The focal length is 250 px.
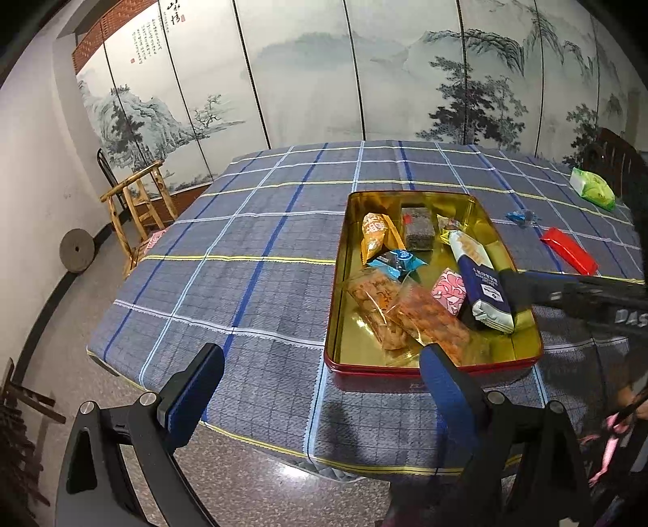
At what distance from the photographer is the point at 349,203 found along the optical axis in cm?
30.1

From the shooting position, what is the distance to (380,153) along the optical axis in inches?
21.23

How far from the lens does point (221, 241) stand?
1.226 feet

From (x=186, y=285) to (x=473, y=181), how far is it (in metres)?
0.534

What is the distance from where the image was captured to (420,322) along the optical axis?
18.6 centimetres

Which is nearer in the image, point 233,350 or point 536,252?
point 233,350

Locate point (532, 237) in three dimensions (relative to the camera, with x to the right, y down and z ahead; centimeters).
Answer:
(31.8, -5.8, 27.5)

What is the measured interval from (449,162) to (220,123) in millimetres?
1224

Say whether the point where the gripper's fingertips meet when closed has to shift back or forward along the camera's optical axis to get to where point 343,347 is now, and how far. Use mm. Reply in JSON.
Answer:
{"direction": "forward", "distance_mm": 88}

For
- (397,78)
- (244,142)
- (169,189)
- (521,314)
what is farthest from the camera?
(169,189)

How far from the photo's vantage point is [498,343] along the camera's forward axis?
18.8cm

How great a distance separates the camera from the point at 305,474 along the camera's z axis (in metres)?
0.587

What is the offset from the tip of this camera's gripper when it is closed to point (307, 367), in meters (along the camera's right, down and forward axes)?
(-0.013, 0.046, 0.082)

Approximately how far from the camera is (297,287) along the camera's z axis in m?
0.280

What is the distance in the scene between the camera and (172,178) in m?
1.437

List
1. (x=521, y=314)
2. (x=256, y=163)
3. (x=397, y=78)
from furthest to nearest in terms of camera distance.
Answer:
(x=397, y=78) → (x=256, y=163) → (x=521, y=314)

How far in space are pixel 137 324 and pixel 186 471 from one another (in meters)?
0.746

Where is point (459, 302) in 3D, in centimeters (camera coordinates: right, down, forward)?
(12.5, 2.4, 20.4)

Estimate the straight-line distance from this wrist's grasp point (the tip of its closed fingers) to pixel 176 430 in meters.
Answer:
0.086

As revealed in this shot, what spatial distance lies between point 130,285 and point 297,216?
0.318 m

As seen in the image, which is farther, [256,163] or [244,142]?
[244,142]

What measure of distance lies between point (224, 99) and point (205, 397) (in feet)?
4.651

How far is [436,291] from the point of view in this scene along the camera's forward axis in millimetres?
214

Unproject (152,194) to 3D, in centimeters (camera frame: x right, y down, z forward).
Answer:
(-132.9, -63.9, 155.1)

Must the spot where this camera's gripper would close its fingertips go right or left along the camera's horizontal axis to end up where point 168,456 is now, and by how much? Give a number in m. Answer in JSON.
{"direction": "left", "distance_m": 0.041}

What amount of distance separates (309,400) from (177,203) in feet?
6.141

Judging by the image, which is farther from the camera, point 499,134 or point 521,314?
point 499,134
